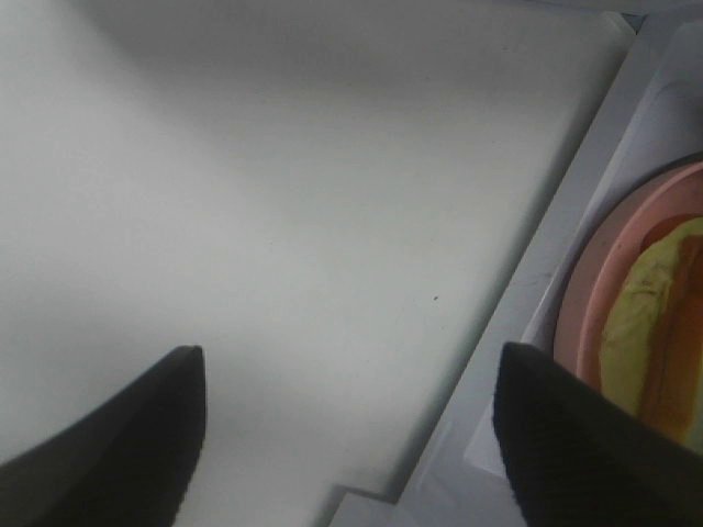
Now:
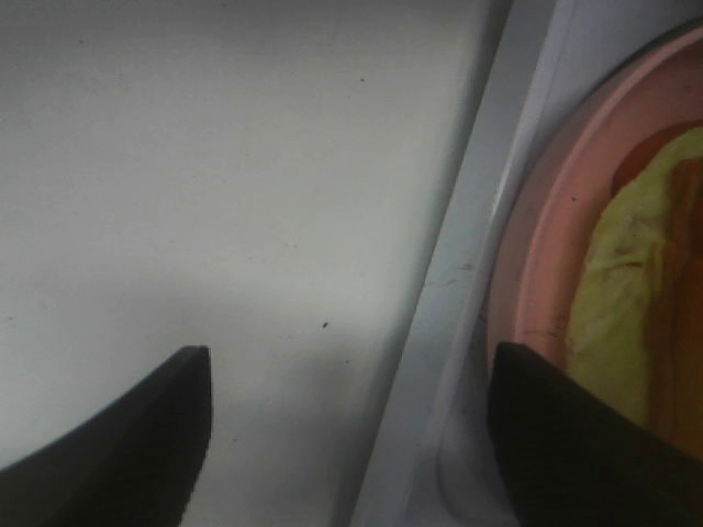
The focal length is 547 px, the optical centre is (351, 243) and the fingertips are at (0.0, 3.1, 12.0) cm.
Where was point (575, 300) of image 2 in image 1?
[612, 308]
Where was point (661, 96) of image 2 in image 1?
[683, 194]
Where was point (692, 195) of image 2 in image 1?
[693, 257]
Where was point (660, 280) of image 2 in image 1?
[665, 305]
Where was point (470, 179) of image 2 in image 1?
[554, 219]
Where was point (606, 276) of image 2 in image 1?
[633, 297]
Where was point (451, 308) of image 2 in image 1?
[531, 300]
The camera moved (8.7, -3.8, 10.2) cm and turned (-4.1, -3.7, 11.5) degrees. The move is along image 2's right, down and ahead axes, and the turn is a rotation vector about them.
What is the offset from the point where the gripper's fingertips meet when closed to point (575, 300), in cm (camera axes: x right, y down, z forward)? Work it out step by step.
In image 1: (612, 308)
Lens distortion: small
Without the rotation = (612, 308) rotated by (4.1, 3.7, -11.5) degrees = (660, 212)
Shift in y = 212 - 300 = -88 px
Pixels from centre = 212 - 243 = -31 px
Depth = (focal length · move down - pixels from centre · move ahead) / shift = (547 · (-3.8) - (-31) · 10.2) / (-88) = (-2078.6 - (-316.2)) / (-88) = -1762.4 / (-88) = 20.0 cm
Right of the camera = (x - centre x) · depth / focal length = (575 - 351) · 20.0 / 547 = 8.2 cm
Down from the camera = (y - centre y) · depth / focal length = (300 - 243) · 20.0 / 547 = 2.1 cm
From the fingertips = (right, down, depth) - fingertips = (8.2, 2.1, 20.0) - (0.0, 3.1, 12.0) = (8.2, -1.0, 8.0) cm
Between the fingers? no
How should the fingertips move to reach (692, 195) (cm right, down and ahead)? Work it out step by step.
In image 1: (693, 257)
Lens distortion: small
Without the rotation = (693, 257) rotated by (4.1, 3.7, -11.5) degrees = (738, 142)
Shift in y = 142 - 195 = -53 px
Pixels from centre = 142 - 243 = -101 px
Depth = (focal length · move down - pixels from centre · move ahead) / shift = (547 · (-3.8) - (-101) · 10.2) / (-53) = (-2078.6 - (-1030.2)) / (-53) = -1048.4 / (-53) = 19.8 cm
Right of the camera = (x - centre x) · depth / focal length = (692 - 351) · 19.8 / 547 = 12.3 cm
Down from the camera = (y - centre y) · depth / focal length = (195 - 243) · 19.8 / 547 = -1.7 cm
From the fingertips = (right, down, depth) - fingertips = (12.3, -1.7, 19.8) - (0.0, 3.1, 12.0) = (12.3, -4.8, 7.8) cm
Between the fingers? no
